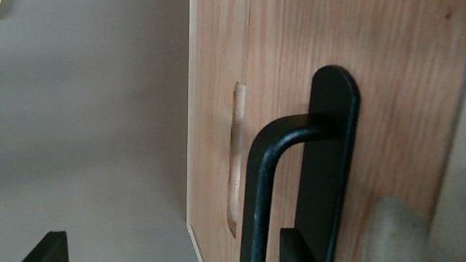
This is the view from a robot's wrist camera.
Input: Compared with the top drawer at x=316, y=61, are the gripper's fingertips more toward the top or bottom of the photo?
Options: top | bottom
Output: bottom
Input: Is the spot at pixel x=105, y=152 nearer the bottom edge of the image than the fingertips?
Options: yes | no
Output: no
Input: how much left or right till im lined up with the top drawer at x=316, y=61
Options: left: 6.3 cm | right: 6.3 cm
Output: right: 6.3 cm
